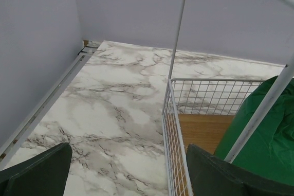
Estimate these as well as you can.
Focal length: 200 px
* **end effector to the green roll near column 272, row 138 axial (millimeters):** 17
